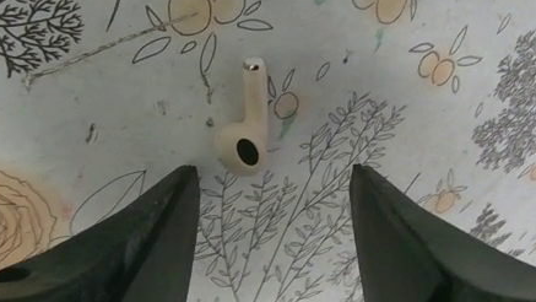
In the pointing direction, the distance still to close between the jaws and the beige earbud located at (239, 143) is 0.9 centimetres.
